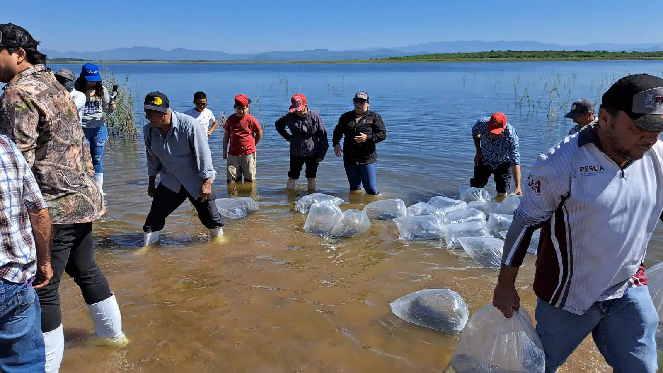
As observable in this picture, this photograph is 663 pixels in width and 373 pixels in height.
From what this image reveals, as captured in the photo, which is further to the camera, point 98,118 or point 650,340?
point 98,118

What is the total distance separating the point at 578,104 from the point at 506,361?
14.7ft

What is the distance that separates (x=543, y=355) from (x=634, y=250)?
64cm

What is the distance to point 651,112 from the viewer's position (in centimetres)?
172

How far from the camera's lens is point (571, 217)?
1.93 metres

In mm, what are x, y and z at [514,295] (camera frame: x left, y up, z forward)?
(-854, -510, 2113)

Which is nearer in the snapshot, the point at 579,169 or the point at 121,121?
the point at 579,169

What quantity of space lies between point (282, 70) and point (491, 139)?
59.5 metres

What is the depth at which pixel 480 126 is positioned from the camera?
6.43m

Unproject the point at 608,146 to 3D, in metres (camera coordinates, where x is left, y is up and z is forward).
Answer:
(-1.13, 0.16, 1.85)

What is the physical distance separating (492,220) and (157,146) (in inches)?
153

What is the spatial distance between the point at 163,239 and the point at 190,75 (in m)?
48.0

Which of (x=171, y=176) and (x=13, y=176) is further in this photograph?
(x=171, y=176)

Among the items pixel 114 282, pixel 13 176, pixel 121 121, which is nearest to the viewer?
pixel 13 176

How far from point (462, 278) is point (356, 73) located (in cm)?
4745

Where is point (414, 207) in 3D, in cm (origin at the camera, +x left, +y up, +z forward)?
(-110, -28, 599)

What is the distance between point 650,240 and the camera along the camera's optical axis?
17.4 feet

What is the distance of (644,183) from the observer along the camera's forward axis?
6.25 ft

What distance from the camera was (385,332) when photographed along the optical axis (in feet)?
11.4

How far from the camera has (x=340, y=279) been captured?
14.3ft

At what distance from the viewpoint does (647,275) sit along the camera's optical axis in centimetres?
300

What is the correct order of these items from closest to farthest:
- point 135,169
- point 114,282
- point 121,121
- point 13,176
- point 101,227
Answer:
point 13,176, point 114,282, point 101,227, point 135,169, point 121,121

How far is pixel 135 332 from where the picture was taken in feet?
11.4
